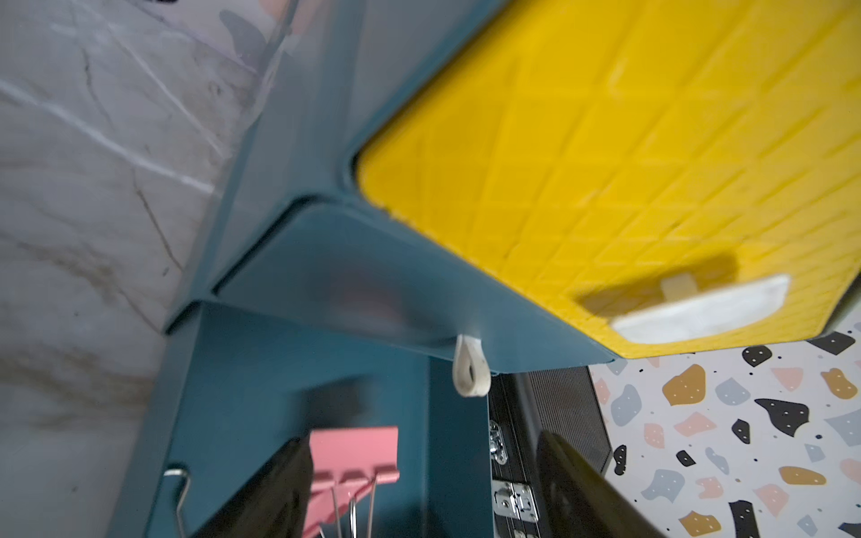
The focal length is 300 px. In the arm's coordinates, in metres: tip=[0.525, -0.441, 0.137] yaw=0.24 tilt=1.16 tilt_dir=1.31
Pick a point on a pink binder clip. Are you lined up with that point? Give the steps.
Pink binder clip: at (354, 454)
Where the gripper would land if it went straight down: (273, 448)
Error right in the image ≈ 0.029 m
Error up in the image ≈ -0.003 m
Image right, in the arm's axes = (cos(yaw), sin(yaw)) = (cos(0.24), sin(0.24)) = (0.971, 0.238)
Image up, in the arm's axes = (-sin(yaw), cos(yaw)) = (-0.238, 0.971)
Move = error right × image right + error up × image up = 0.029 × (0.971, 0.238) + (-0.003) × (-0.238, 0.971) = (0.029, 0.004) m
New position = tip + move = (0.525, -0.441) + (0.029, 0.004) = (0.554, -0.437) m
Distance to move = √(0.029² + 0.004²) = 0.029 m
Lined up (within 0.02 m)? 0.029 ≥ 0.02, so no
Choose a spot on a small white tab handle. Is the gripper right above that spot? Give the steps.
Small white tab handle: at (471, 370)
Where the gripper would land if it went straight down: (273, 448)
Error right in the image ≈ 0.025 m
Error up in the image ≈ 0.026 m
Image right, in the arm's axes = (cos(yaw), sin(yaw)) = (cos(0.24), sin(0.24)) = (0.971, 0.238)
Image up, in the arm's axes = (-sin(yaw), cos(yaw)) = (-0.238, 0.971)
Move = error right × image right + error up × image up = 0.025 × (0.971, 0.238) + 0.026 × (-0.238, 0.971) = (0.018, 0.031) m
New position = tip + move = (0.525, -0.441) + (0.018, 0.031) = (0.543, -0.410) m
Distance to move = √(0.018² + 0.031²) = 0.036 m
Lined up (within 0.02 m)? 0.036 ≥ 0.02, so no
